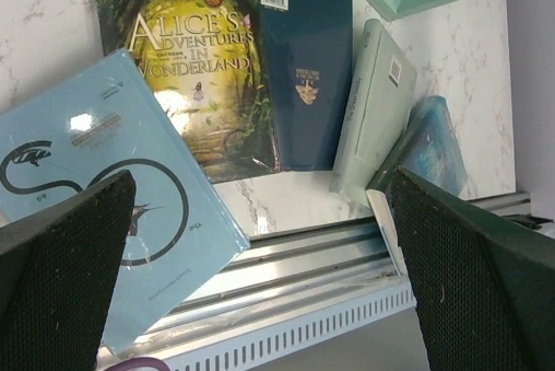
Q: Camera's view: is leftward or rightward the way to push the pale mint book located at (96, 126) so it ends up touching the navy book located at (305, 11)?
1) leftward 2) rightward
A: 2
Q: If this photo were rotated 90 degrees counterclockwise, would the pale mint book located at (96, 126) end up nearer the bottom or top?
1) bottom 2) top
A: 1
